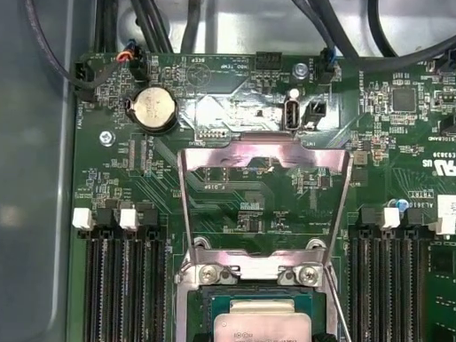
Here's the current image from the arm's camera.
gripper aperture needed for the chip at (402, 97)? Measure in centimeters. Maybe 1.2 cm.
How far is the chip at (402, 97) from me, looking through this camera? Measure in centimeters. About 17.4 cm.
Depth reading at the green circuit board? Measure in centimeters. Somewhere near 17.3 cm.
